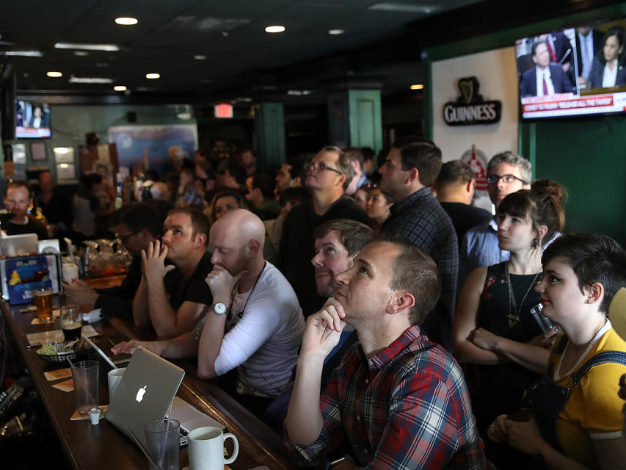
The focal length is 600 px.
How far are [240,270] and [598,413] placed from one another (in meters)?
1.60

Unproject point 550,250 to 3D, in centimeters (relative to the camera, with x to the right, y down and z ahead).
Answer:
(74, 5, 186)

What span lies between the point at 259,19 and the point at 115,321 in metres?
3.86

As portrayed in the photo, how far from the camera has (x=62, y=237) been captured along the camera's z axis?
8.80 m

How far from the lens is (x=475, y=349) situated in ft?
7.93

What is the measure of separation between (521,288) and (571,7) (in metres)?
3.55

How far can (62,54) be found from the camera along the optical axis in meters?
7.91

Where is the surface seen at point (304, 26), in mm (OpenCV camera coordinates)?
(-95, -2276, 6575)

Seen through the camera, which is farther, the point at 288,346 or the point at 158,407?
the point at 288,346

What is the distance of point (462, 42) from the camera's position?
627 centimetres

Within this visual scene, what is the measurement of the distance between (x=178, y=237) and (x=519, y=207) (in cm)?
175

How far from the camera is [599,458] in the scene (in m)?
1.55

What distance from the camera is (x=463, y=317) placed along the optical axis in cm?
253

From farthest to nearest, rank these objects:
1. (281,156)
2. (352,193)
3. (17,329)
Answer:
(281,156) → (352,193) → (17,329)

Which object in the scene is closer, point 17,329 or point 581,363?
point 581,363

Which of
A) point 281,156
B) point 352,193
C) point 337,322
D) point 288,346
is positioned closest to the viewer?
point 337,322

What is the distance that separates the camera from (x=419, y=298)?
168cm

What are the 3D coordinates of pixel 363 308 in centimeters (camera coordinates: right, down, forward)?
(14, 20, 166)

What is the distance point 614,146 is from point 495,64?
1.58 meters

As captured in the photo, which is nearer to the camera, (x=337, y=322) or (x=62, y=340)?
(x=337, y=322)

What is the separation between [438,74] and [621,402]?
5629mm

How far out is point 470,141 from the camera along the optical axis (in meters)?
6.31

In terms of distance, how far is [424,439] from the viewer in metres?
1.43
